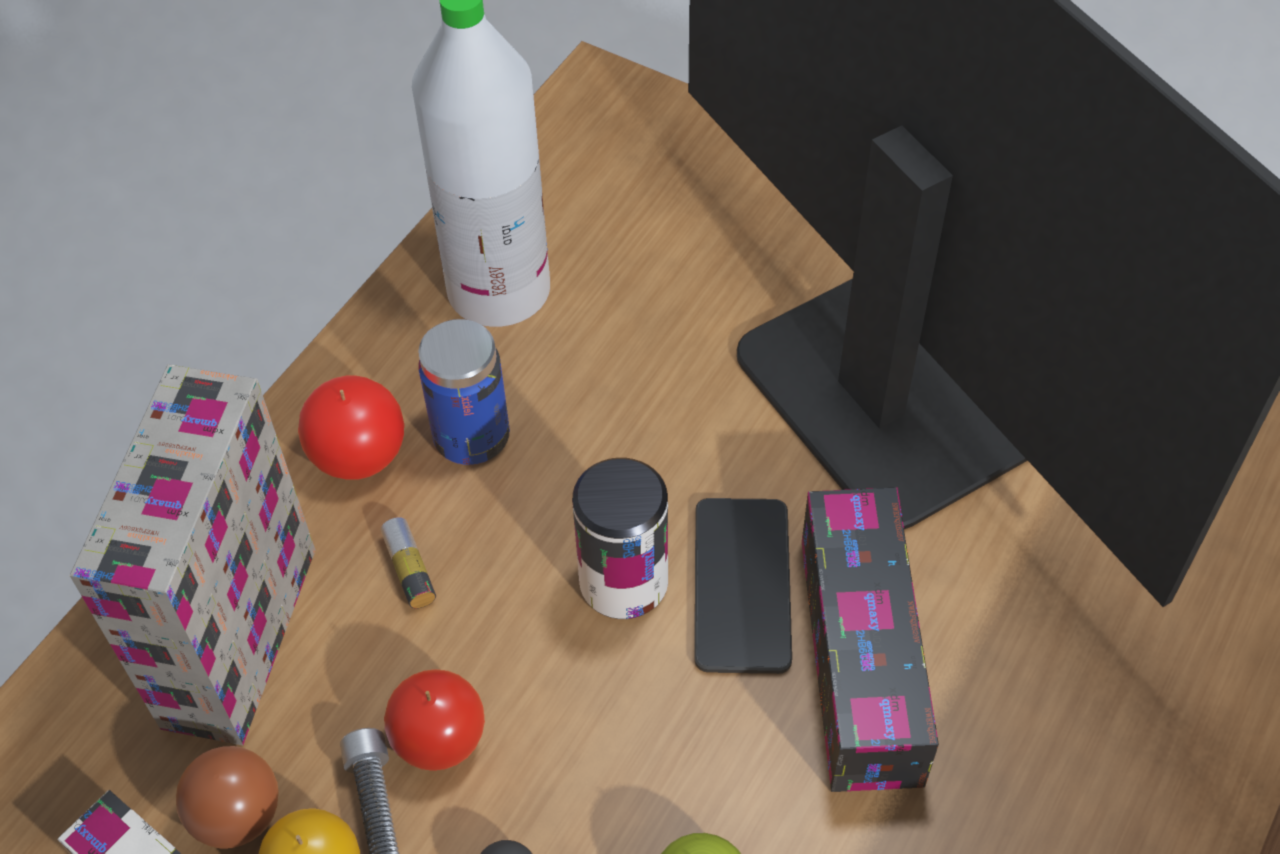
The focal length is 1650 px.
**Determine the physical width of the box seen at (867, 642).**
7.4 cm.

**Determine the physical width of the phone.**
6.9 cm.

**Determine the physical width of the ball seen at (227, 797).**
6.6 cm.

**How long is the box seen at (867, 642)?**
21.2 cm.

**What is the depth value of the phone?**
121.8 cm.

